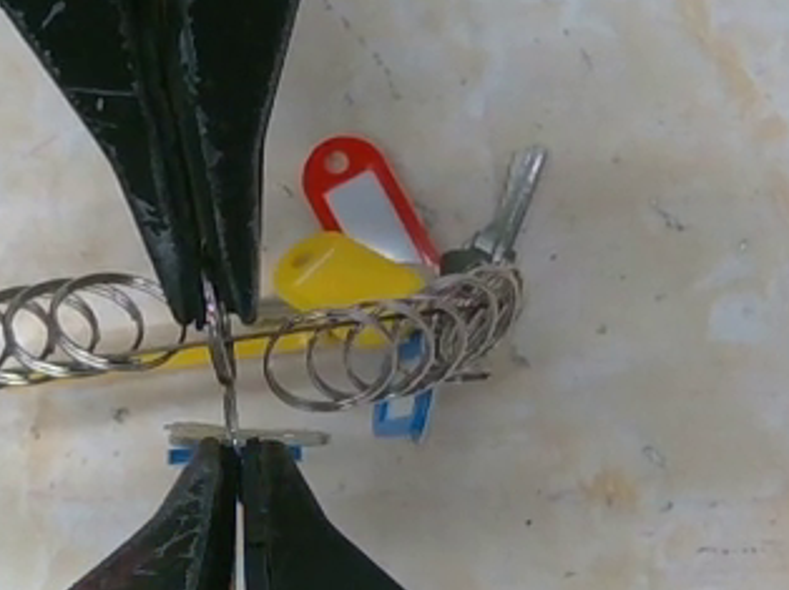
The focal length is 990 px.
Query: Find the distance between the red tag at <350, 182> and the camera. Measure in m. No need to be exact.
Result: 0.25
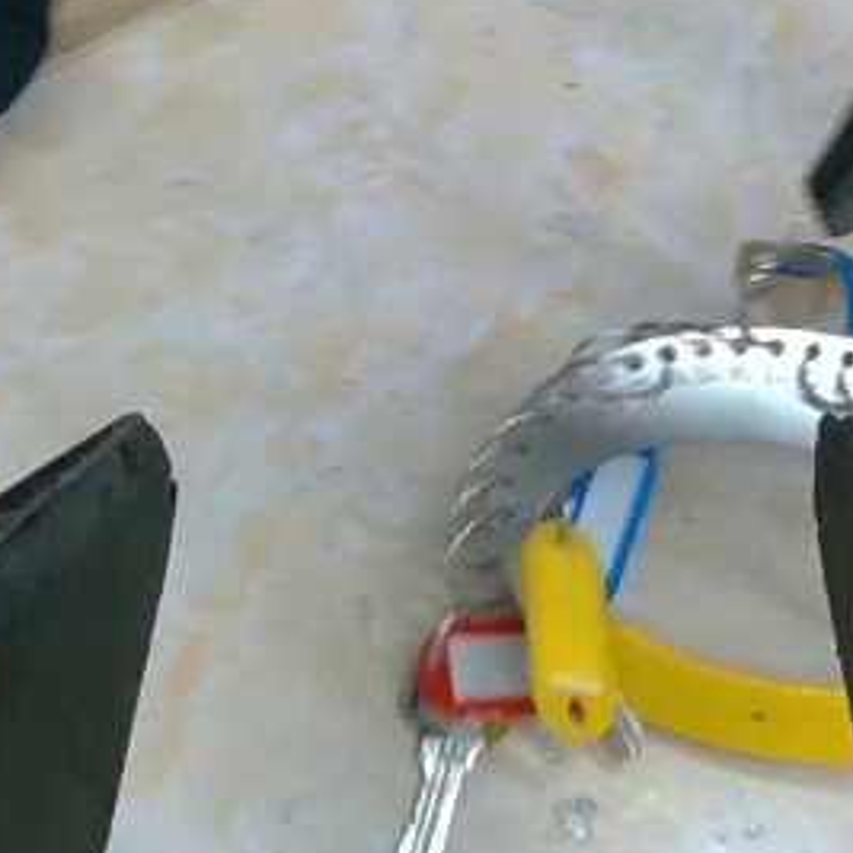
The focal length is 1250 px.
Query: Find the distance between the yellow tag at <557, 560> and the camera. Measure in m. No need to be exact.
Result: 0.25
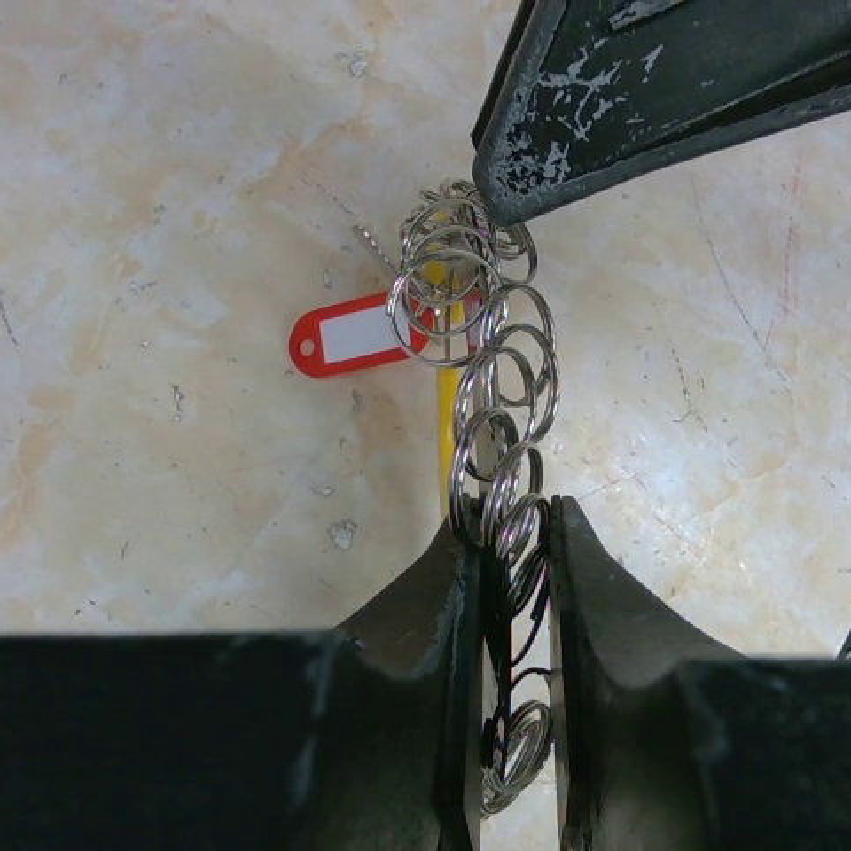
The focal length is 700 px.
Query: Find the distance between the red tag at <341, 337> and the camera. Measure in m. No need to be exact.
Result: 0.21
